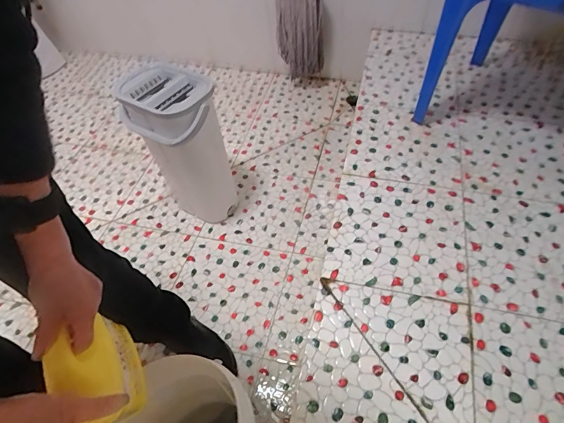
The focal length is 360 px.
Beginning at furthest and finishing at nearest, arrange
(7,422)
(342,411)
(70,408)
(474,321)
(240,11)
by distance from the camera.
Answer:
1. (240,11)
2. (474,321)
3. (342,411)
4. (70,408)
5. (7,422)

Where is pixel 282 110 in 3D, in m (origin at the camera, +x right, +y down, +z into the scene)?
(0.003, -0.409, 1.459)

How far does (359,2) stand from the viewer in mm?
1309

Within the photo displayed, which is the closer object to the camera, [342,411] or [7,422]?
[7,422]

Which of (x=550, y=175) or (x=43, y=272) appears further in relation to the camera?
(x=550, y=175)

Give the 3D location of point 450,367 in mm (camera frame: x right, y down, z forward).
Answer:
(304, 281, 636)

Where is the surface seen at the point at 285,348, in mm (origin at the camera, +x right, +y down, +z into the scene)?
(10, 335, 888)

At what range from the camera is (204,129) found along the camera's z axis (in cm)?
92.8

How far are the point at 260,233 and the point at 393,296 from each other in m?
0.498

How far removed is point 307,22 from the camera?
122.5 cm

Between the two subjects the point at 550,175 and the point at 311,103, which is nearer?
the point at 550,175

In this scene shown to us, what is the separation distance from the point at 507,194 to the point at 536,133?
0.904 ft

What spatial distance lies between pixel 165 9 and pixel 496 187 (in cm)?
137.5

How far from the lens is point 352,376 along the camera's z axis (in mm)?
641

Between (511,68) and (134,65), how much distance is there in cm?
158.6

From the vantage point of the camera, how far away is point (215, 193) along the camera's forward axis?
3.238 ft

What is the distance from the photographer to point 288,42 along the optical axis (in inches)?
53.61

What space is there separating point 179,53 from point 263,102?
0.483 meters

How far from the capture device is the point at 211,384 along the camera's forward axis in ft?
2.370

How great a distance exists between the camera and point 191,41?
5.070 ft

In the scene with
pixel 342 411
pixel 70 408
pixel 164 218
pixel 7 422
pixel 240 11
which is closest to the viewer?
pixel 7 422

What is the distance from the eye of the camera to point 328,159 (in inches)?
50.37

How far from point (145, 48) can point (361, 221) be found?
1.508m
